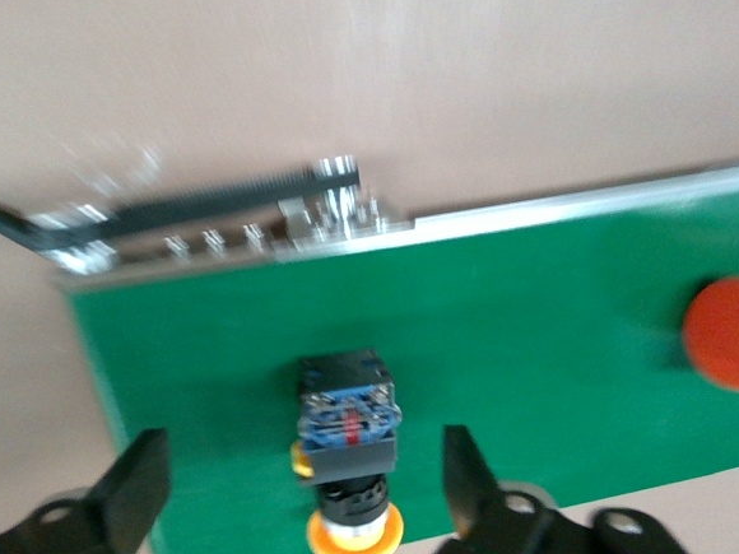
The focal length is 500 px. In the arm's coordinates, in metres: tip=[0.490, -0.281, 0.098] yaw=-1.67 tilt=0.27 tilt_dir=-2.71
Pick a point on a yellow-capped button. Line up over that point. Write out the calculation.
Yellow-capped button: at (348, 440)
Spot straight below the gripper: (304, 410)
Offset right in the picture ~ 0.015 m
Offset up in the picture ~ -0.014 m
Picture right, in the arm's axes = (cos(yaw), sin(yaw)) = (cos(-1.67), sin(-1.67)) = (-0.099, -0.995)
Picture up, in the arm's axes = (-sin(yaw), cos(yaw)) = (0.995, -0.099)
Move = offset right * picture right + offset up * picture up = 0.015 * (-0.099, -0.995) + (-0.014) * (0.995, -0.099) = (-0.015, -0.014) m
Goal = tip + move = (0.490, -0.281) + (-0.015, -0.014) = (0.475, -0.295) m
Length of the move = sqrt((-0.015)**2 + (-0.014)**2) = 0.021 m
Lined up to begin with (within 0.02 m)? 0.021 >= 0.02, so no
